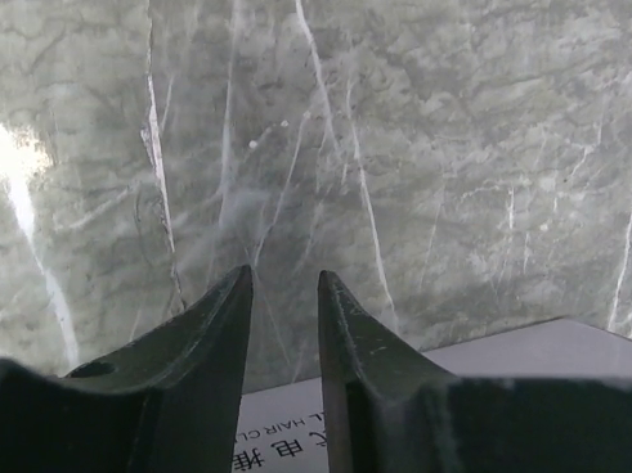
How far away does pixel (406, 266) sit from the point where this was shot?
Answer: Estimated at 7.7 inches.
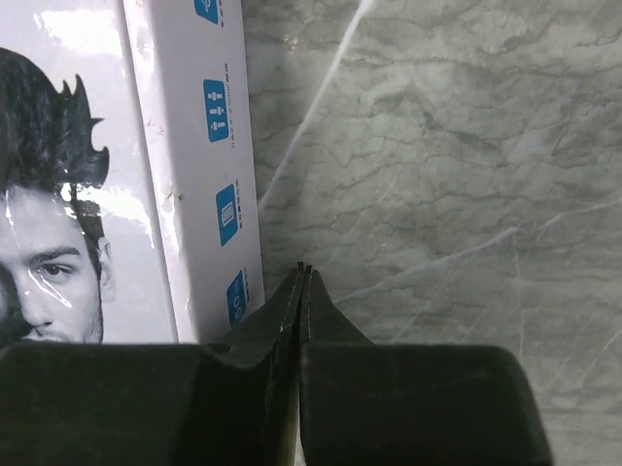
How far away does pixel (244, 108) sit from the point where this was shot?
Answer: Estimated at 5.1 inches.
